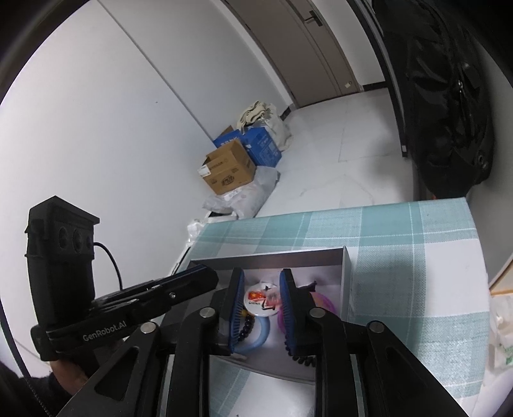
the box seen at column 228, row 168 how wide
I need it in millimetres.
Around 288 mm
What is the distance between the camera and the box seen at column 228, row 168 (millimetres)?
Around 1045 mm
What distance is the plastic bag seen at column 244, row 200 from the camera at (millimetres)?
Around 1030 mm
